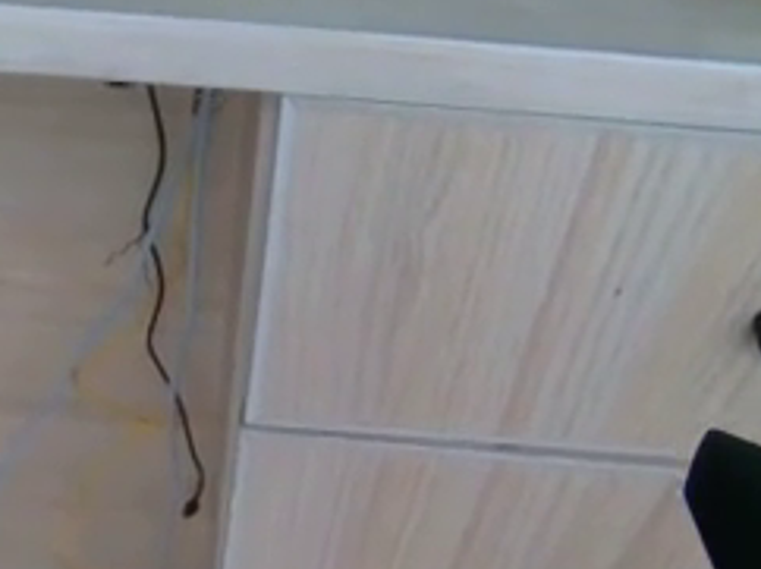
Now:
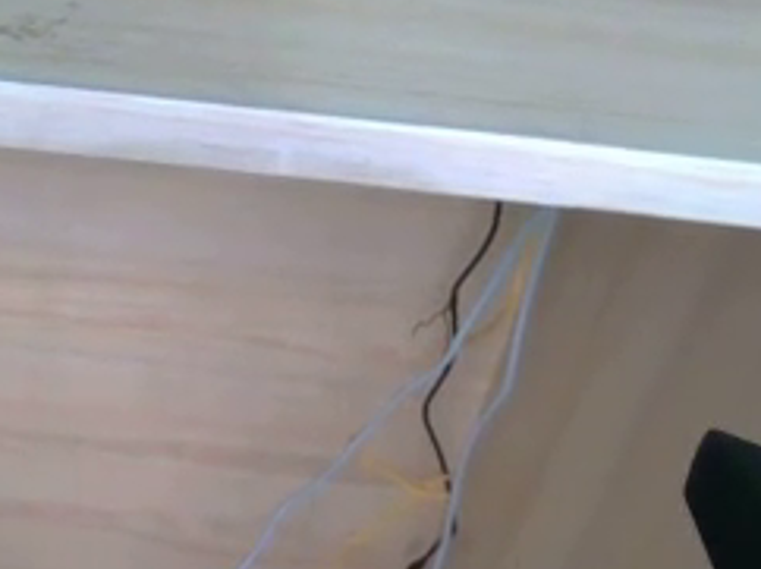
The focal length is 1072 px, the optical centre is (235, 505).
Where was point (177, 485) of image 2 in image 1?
out of view
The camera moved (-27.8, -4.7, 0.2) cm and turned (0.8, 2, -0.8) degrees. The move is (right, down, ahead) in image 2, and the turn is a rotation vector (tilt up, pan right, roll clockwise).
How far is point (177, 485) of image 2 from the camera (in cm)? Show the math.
Match in image 1: out of view, so can't triangulate
Depth by eye ≈ 109.1 cm
